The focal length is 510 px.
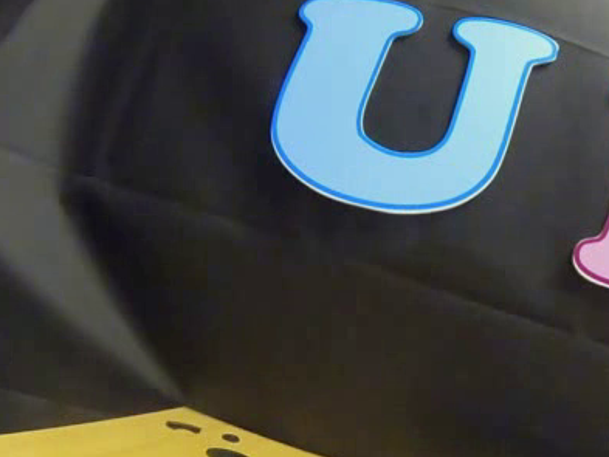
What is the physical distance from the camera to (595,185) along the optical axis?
52.6 cm

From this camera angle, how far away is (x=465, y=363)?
54.6 centimetres

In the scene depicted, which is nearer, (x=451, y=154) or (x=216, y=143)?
(x=451, y=154)

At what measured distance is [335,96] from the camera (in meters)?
0.622

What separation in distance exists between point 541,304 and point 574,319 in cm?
4.6

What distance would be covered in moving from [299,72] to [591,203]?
0.419 m

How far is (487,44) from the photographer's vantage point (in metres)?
0.597

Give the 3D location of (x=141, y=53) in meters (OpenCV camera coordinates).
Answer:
(-0.264, -0.312, 0.703)

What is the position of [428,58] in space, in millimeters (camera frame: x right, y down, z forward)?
(148, -263, 613)

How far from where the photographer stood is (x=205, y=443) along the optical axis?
559 mm

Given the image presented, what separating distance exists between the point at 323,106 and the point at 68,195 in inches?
15.32

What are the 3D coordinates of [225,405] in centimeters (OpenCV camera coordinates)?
(-12.1, 27.2, 65.2)

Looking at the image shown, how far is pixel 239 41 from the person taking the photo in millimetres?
677

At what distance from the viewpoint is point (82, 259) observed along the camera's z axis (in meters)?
0.674

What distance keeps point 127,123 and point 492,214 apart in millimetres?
529

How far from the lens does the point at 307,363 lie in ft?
2.001

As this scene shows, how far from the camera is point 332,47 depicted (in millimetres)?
640

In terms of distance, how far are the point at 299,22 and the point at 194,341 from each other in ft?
1.717

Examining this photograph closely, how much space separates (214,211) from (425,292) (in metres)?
0.297

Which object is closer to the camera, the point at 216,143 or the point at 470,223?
the point at 470,223

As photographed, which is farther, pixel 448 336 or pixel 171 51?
pixel 171 51
